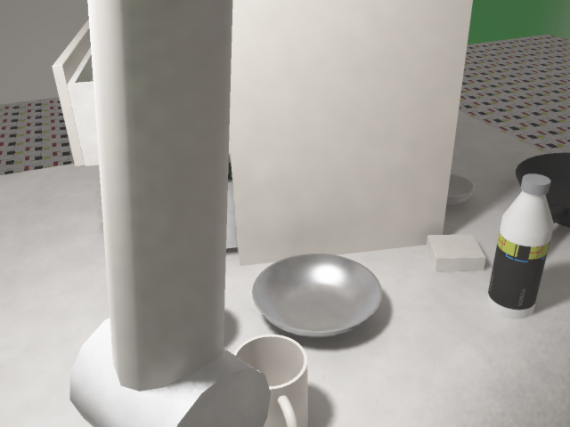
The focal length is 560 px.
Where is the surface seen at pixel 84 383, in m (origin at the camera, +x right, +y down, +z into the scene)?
(-0.125, 0.106, 0.350)

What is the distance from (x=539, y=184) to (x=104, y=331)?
49.9 centimetres

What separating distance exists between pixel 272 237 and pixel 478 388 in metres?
0.34

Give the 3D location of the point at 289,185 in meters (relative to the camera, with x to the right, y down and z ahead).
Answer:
(0.007, -0.039, 0.778)

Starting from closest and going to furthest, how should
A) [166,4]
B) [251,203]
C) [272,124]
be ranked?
1. [166,4]
2. [272,124]
3. [251,203]

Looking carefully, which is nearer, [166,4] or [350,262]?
[166,4]

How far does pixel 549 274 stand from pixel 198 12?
2.307 ft

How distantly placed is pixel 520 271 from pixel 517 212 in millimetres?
75

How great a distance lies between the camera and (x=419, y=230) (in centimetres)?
85.2

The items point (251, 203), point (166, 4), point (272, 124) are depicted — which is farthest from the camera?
point (251, 203)

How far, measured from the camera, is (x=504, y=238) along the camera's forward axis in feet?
2.21

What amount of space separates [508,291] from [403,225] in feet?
0.64

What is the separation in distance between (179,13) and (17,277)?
69.6 cm

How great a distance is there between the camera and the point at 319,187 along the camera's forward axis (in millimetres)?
787

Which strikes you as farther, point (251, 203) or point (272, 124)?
point (251, 203)

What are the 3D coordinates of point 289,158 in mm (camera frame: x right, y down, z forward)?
(7, -74, 759)

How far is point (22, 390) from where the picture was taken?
62.7cm

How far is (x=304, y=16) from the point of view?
672mm

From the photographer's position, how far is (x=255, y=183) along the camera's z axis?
0.77 meters

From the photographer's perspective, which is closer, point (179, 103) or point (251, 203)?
point (179, 103)

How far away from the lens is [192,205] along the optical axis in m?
0.28

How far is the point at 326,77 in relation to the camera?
71.3 centimetres

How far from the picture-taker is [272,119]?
728mm
